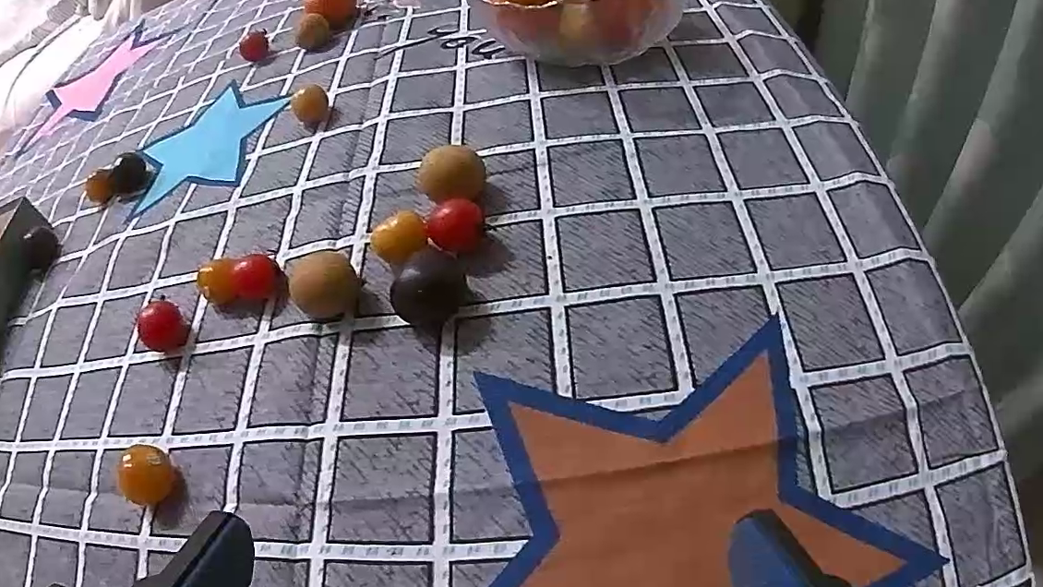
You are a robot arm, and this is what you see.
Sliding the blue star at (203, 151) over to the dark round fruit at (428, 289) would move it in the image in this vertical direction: down.
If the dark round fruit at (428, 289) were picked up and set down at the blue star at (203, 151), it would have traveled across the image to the left.
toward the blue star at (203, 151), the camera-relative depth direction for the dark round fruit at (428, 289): farther
